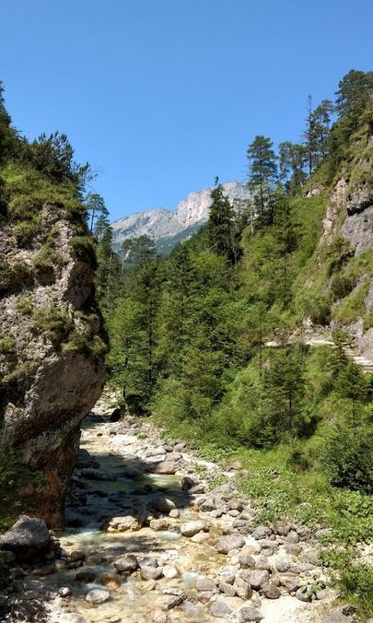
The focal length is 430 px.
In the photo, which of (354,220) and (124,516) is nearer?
(124,516)

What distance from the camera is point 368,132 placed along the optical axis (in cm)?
3617

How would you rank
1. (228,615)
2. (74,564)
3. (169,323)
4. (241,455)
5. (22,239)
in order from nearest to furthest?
1. (228,615)
2. (74,564)
3. (22,239)
4. (241,455)
5. (169,323)

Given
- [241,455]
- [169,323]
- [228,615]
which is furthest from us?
[169,323]

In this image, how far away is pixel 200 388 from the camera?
32.0 metres

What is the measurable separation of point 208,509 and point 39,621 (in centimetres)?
897

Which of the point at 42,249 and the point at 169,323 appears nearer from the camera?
the point at 42,249

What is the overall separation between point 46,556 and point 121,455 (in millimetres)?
15443

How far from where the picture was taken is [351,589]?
9.57 metres

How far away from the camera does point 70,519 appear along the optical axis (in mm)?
15565

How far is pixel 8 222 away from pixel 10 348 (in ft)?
15.4

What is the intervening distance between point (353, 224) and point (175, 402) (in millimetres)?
19183

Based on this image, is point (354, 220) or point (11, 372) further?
point (354, 220)

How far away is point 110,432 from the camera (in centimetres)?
3425

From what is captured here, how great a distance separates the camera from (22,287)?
14778 mm

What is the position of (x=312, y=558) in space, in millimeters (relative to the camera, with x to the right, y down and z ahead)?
(3487, 6836, 12063)

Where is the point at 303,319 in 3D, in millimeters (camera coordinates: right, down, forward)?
(8865, 592, 32959)

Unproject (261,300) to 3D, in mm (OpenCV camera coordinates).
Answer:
(7231, -1029, 42128)

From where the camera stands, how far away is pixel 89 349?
15.0 metres

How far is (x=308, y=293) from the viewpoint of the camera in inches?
1402

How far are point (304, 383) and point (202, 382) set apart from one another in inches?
443

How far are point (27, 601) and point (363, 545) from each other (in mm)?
8970

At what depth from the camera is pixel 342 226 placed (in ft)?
116
